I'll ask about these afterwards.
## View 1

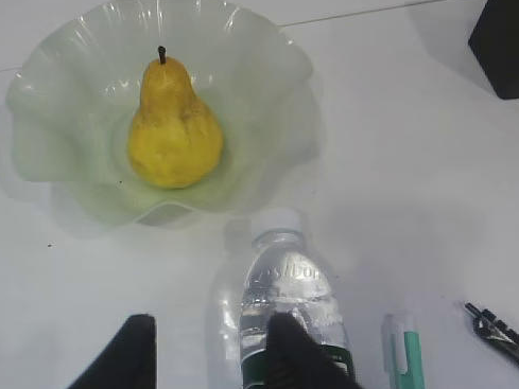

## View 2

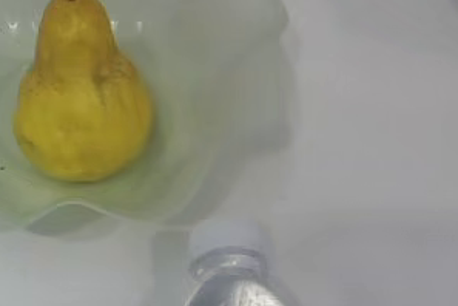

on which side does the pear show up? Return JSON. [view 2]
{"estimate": "left"}

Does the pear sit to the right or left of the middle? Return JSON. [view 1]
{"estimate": "left"}

